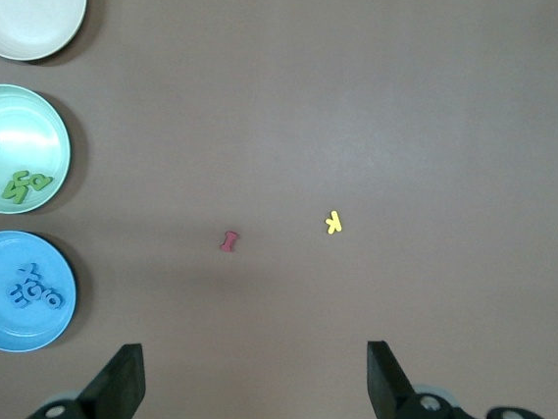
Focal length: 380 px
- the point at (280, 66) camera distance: 59 centimeters
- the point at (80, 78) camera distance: 60 centimeters
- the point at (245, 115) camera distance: 60 centimeters
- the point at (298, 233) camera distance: 61 centimeters
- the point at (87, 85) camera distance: 60 centimeters
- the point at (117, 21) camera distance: 59 centimeters
